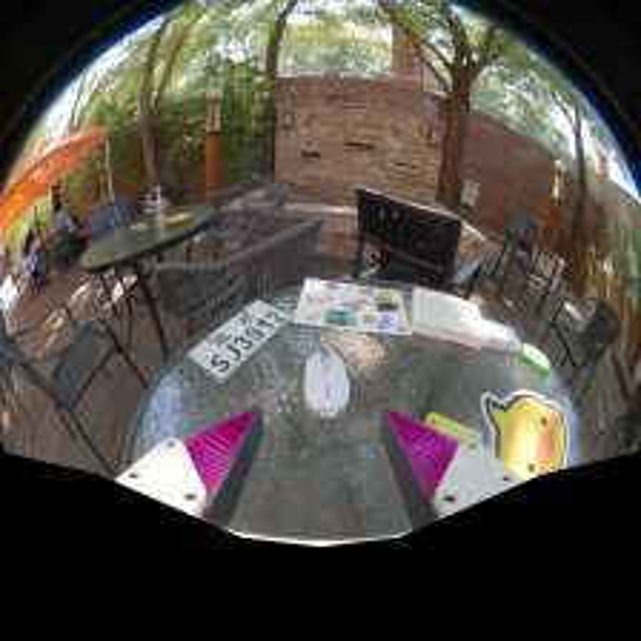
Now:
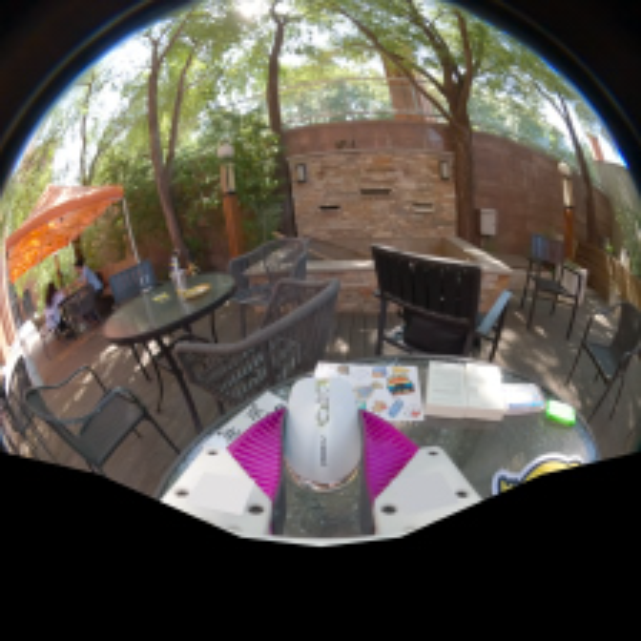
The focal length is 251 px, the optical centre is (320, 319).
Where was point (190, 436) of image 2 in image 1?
[158, 371]
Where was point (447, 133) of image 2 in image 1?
[444, 105]
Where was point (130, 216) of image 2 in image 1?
[110, 156]
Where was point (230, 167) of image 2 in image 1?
[217, 108]
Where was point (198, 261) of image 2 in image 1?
[172, 199]
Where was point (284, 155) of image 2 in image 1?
[273, 101]
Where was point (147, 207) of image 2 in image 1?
[128, 147]
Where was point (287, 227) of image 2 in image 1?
[266, 169]
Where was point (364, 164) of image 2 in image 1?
[353, 118]
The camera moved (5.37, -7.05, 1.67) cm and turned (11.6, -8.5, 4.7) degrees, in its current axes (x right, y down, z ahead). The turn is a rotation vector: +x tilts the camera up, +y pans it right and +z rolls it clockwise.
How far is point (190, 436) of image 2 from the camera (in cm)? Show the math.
Same point in image 1: (158, 371)
Lens distortion: too large to triangulate
Depth by eye: about 118.4 cm
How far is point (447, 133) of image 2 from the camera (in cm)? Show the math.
Same point in image 1: (444, 105)
Lens distortion: too large to triangulate
Depth by eye: about 274.5 cm
